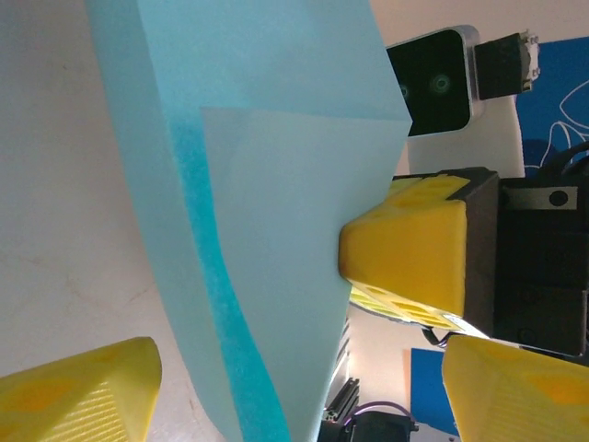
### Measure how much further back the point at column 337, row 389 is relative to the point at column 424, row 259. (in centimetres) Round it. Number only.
55

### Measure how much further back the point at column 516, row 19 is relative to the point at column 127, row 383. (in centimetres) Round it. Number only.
50

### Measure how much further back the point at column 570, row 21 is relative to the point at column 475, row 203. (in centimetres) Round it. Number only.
45

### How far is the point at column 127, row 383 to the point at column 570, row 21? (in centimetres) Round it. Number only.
75

